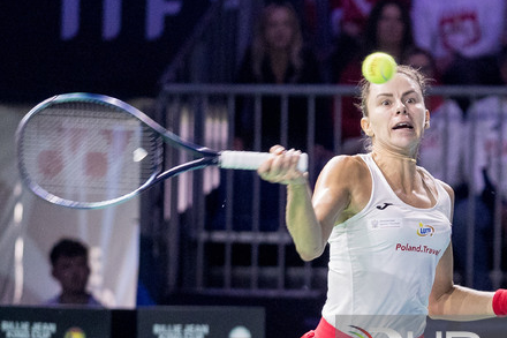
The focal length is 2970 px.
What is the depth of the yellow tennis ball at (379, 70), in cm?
714.1
